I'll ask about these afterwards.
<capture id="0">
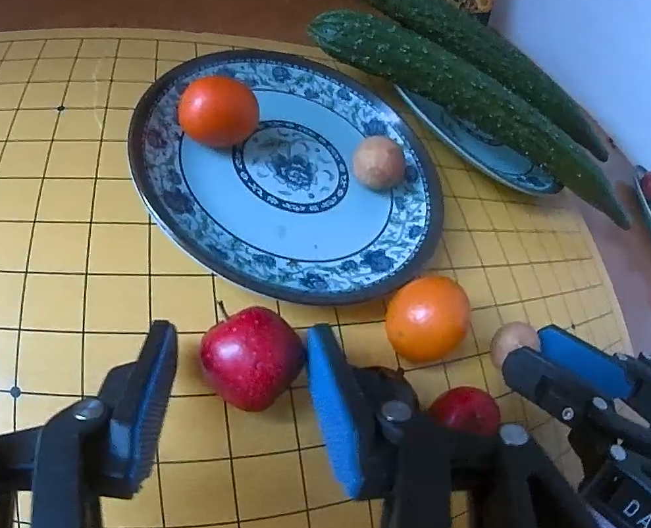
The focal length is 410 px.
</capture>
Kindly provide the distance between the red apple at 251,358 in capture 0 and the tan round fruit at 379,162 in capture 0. approximately 108 mm
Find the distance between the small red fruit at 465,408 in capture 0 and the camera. approximately 132 mm
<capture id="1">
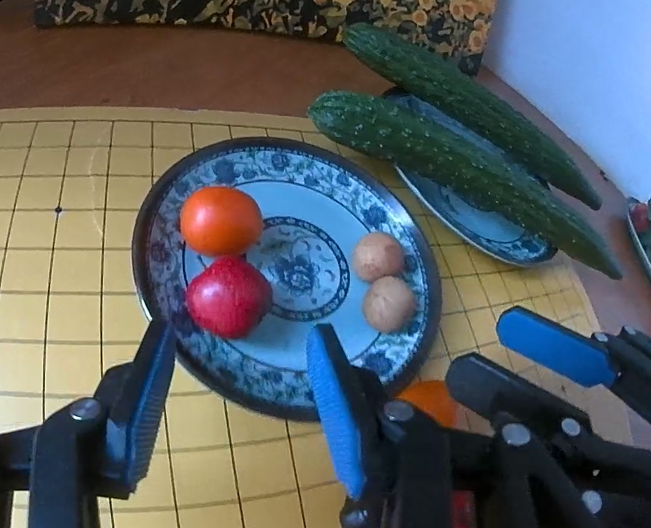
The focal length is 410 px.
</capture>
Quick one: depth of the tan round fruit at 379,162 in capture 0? approximately 177 mm
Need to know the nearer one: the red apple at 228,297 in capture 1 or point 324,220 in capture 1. the red apple at 228,297 in capture 1
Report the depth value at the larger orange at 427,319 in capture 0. approximately 142 mm
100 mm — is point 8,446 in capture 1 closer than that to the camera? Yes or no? yes
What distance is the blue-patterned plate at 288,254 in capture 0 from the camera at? approximately 159 mm
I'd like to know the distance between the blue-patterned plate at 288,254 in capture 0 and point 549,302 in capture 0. approximately 169 mm
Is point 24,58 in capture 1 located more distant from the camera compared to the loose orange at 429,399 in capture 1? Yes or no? yes
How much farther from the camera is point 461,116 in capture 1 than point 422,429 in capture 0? 207 mm
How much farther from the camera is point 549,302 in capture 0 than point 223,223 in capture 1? 64 mm
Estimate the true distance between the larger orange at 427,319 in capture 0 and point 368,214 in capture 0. approximately 64 mm
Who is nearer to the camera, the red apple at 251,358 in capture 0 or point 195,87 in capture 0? the red apple at 251,358 in capture 0
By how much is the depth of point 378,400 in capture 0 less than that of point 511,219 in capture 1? 153 mm
